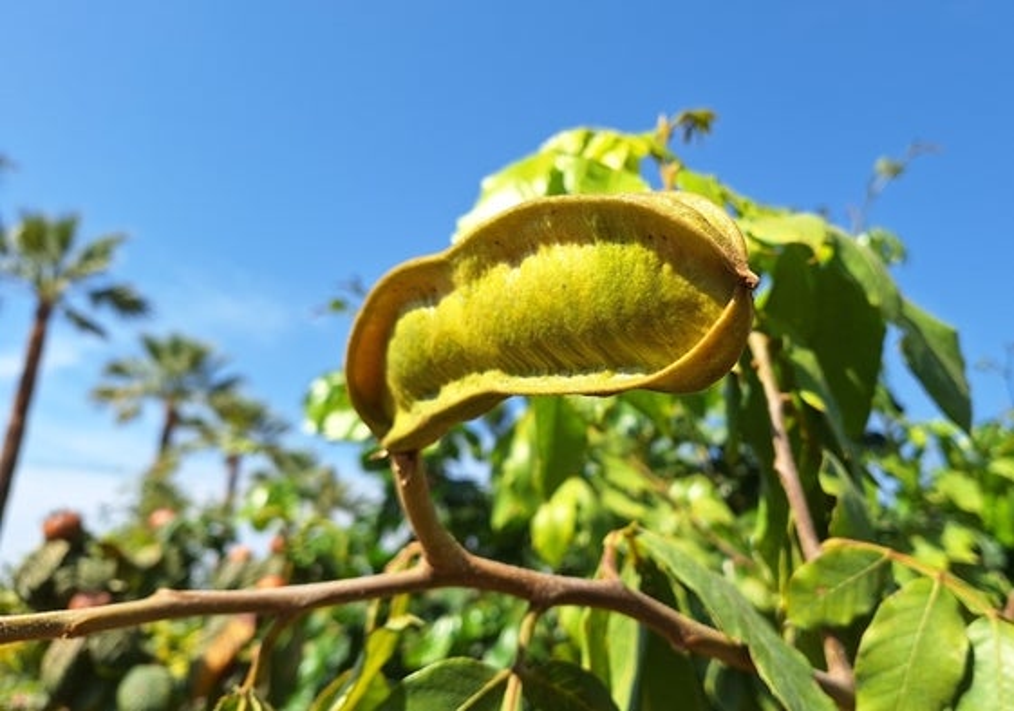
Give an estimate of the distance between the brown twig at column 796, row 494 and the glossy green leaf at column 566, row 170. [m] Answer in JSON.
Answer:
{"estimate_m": 0.12}
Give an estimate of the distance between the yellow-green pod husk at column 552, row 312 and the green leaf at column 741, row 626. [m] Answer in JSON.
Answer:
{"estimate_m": 0.13}
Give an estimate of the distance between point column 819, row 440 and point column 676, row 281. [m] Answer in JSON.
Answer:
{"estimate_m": 0.21}
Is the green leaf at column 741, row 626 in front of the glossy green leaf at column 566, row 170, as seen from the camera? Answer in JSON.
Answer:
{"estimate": true}
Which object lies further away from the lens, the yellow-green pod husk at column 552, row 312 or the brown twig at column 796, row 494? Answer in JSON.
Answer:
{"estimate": "brown twig"}
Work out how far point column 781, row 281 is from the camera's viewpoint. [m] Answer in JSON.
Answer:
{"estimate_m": 0.51}
